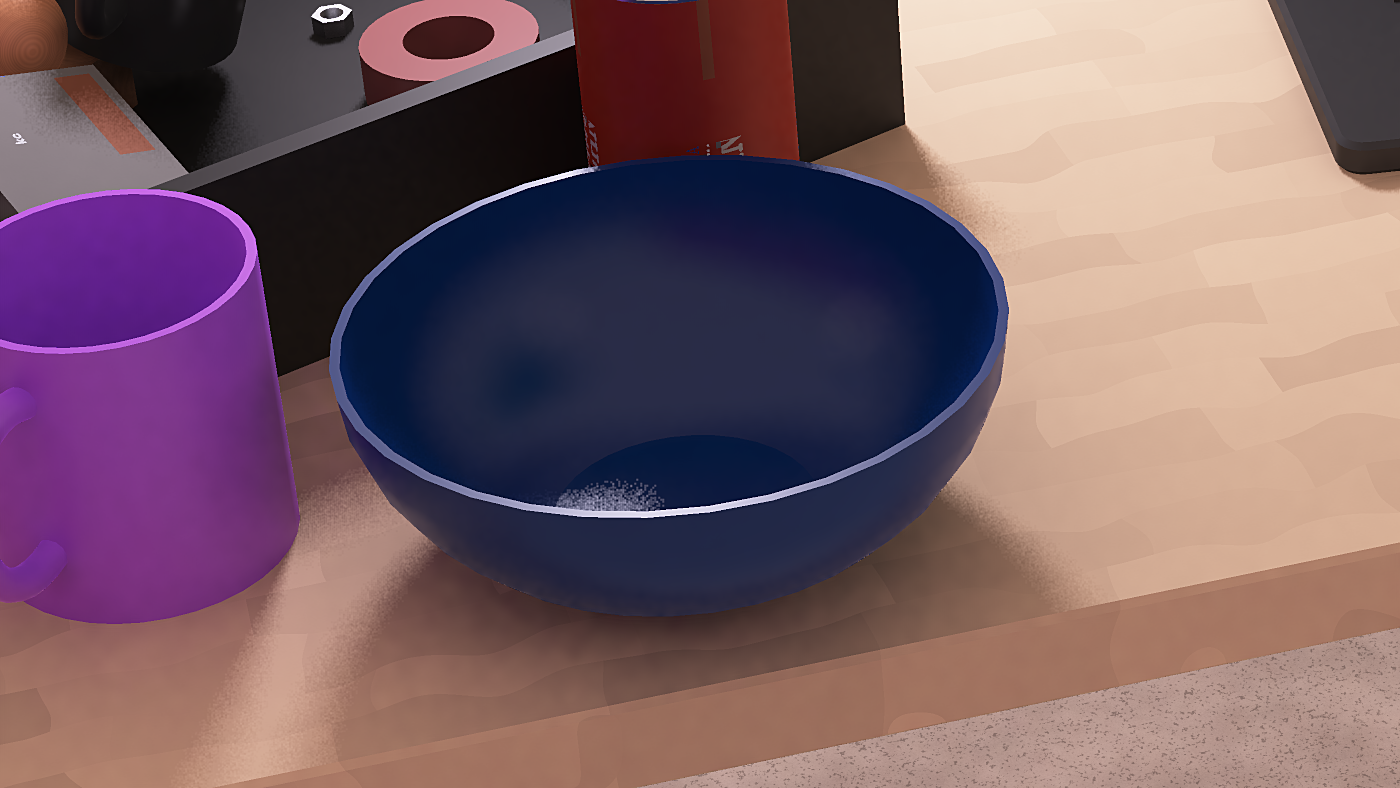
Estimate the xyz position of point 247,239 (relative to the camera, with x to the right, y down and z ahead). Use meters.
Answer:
(-0.130, -0.044, 1.189)

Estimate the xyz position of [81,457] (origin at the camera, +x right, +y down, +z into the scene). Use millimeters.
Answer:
(-173, 18, 1163)

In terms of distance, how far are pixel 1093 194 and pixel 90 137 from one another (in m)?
0.327

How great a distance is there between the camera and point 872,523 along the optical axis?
1.126 m

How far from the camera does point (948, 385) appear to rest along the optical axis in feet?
3.965

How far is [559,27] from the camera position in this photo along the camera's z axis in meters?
1.477

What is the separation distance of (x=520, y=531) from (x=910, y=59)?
0.383 m

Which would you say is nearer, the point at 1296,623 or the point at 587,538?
the point at 587,538

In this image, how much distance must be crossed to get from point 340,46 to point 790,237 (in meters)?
0.280

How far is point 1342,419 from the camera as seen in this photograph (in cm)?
123.2

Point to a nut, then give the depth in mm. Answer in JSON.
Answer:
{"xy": [332, 21], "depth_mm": 1480}

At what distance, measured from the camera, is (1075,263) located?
1319 millimetres

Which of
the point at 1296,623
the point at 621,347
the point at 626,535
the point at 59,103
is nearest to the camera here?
the point at 626,535

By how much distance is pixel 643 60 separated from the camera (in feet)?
4.099

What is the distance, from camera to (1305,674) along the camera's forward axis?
2252 millimetres

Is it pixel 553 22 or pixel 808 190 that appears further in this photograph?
pixel 553 22

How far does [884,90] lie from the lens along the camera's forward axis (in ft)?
4.567

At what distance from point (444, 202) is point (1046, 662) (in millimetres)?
264
